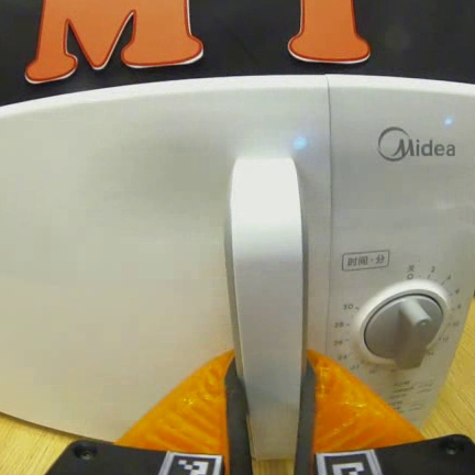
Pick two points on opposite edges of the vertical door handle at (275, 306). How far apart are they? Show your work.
Physical size ≈ 2.1 cm
Edges: (231, 308), (303, 305)
Size in pixels = sqrt((303 - 231)^2 + (308 - 305)^2) = 72 px
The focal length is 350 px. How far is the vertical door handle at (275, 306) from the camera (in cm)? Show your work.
Distance = focal length * physical size / size in pixels = 350 * 2.1 / 72 = 10.2 cm
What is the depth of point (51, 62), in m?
0.566
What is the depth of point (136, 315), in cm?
13.3
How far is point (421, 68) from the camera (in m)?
0.547
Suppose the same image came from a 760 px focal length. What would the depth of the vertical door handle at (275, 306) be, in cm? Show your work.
Distance = focal length * physical size / size in pixels = 760 * 2.1 / 72 = 22.2 cm
